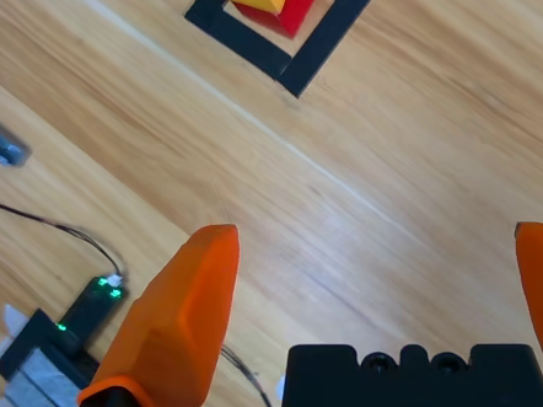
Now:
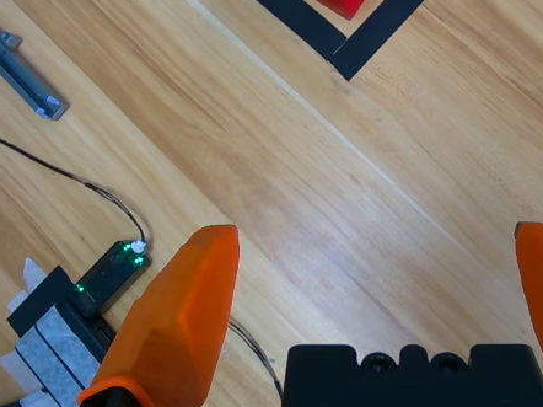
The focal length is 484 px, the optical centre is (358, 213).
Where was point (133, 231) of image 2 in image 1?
[107, 266]
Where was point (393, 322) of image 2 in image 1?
[369, 325]
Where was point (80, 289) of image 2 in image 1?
[62, 328]
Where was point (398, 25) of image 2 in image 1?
[339, 39]
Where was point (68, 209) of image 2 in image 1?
[41, 252]
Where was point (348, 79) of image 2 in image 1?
[297, 96]
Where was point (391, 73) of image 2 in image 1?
[337, 85]
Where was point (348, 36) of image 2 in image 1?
[292, 55]
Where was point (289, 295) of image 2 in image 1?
[265, 309]
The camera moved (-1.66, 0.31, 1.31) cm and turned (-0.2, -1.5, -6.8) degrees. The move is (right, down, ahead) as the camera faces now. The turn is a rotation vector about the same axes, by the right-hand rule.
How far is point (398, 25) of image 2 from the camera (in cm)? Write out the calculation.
Match in image 1: (339, 39)
Lens distortion: small
Without the rotation = (339, 39) rotated by (0.2, 1.5, 6.8) degrees = (372, 37)
Parallax in x = 372 - 398 = -26 px
Pixels from centre = 372 - 358 = 14 px
Depth = (focal length * move right - pixels from centre * move ahead) / parallax = (484 * (-1.66) - 14 * 1.31) / (-26) = (-803.44 - 18.34) / (-26) = -821.78 / (-26) = 31.6 cm
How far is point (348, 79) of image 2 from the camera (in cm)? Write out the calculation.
Match in image 1: (297, 96)
Lens distortion: small
Without the rotation = (297, 96) rotated by (0.2, 1.5, 6.8) degrees = (324, 89)
Parallax in x = 324 - 348 = -24 px
Pixels from centre = 324 - 358 = -34 px
Depth = (focal length * move right - pixels from centre * move ahead) / parallax = (484 * (-1.66) - (-34) * 1.31) / (-24) = (-803.44 - (-44.54)) / (-24) = -758.9 / (-24) = 31.6 cm
